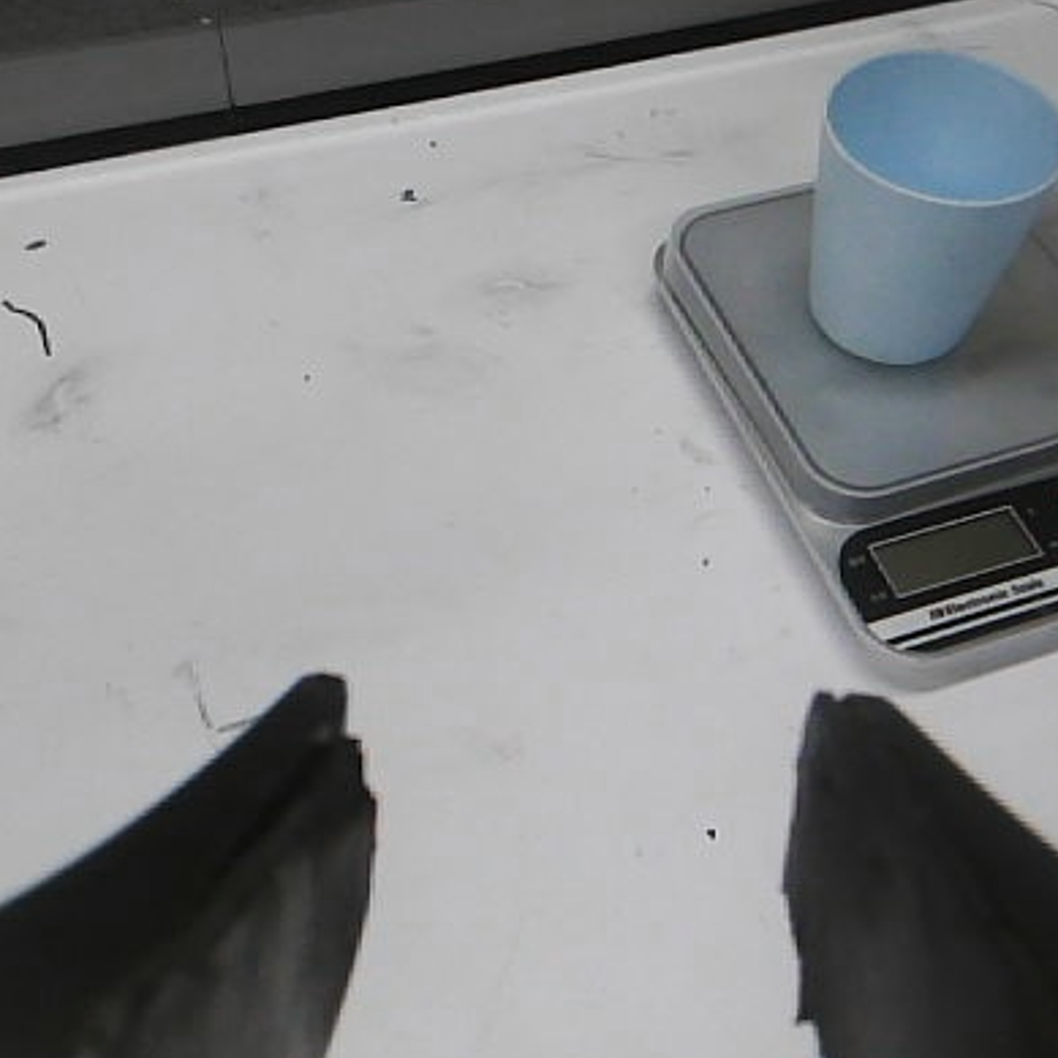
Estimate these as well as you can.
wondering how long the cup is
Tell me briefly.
Looks like 101 mm.
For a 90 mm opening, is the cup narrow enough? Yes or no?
yes
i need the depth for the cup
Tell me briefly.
The cup sits about 445 mm away.
